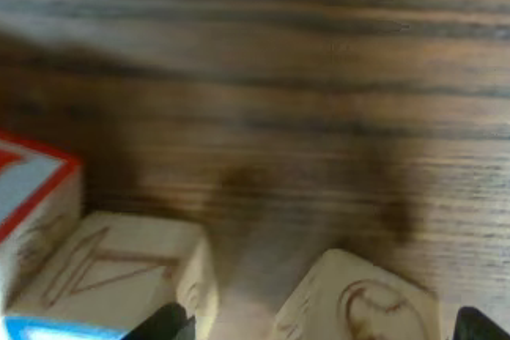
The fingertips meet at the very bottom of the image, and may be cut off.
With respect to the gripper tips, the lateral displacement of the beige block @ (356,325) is 0.8 cm right.
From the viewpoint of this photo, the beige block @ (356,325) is 9.8 cm away.
